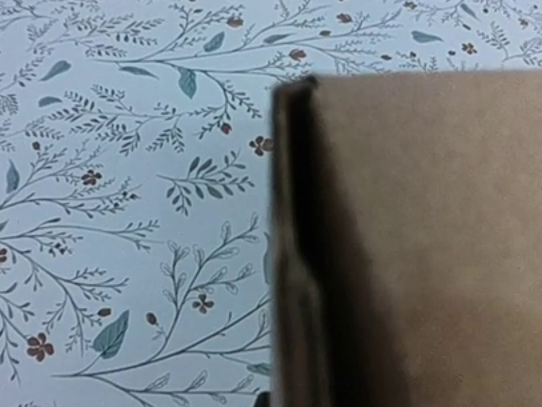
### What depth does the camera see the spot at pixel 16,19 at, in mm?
417

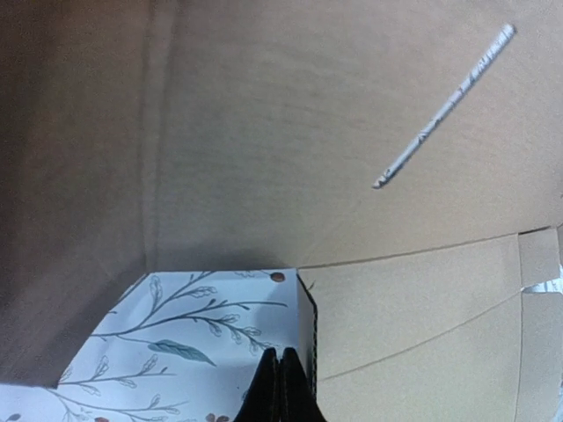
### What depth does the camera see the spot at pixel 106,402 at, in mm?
116

